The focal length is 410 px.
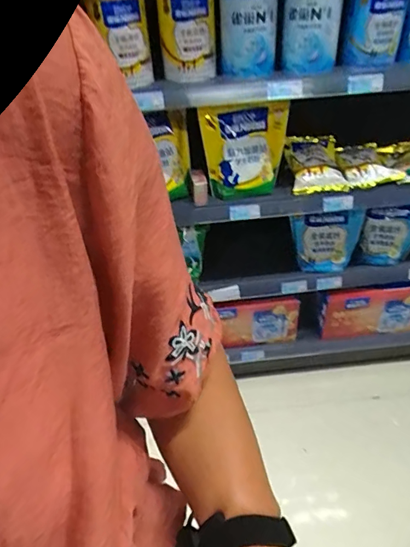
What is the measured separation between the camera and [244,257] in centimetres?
143.3

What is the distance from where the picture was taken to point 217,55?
1.08 m

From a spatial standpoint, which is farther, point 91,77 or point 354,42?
point 354,42

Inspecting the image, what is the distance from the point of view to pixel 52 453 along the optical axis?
19.3cm

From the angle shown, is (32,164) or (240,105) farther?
(240,105)

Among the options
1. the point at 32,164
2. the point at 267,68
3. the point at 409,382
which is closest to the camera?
the point at 32,164

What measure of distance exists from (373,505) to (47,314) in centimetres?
156.8

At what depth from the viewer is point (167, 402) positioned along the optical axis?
32.6 cm

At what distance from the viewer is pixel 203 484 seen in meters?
0.32

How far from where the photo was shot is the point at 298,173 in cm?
124.3

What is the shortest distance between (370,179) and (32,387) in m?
1.20

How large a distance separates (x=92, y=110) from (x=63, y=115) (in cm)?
1.2

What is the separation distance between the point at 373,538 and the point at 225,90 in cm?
147.6

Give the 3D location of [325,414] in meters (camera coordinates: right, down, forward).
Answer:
(0.459, 0.538, 1.530)

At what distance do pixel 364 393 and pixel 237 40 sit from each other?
48.95 inches

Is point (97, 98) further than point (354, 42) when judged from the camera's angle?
No

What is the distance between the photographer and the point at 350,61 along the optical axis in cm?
114.7

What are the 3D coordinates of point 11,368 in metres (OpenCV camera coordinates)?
(-0.081, 0.040, 0.171)

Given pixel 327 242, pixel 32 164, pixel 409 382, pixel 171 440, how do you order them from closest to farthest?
1. pixel 32 164
2. pixel 171 440
3. pixel 327 242
4. pixel 409 382

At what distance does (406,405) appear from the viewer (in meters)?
1.49

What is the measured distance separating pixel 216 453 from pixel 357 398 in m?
1.36

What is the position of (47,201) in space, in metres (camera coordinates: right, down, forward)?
(-0.066, -0.030, 0.177)

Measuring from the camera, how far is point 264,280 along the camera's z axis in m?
1.39
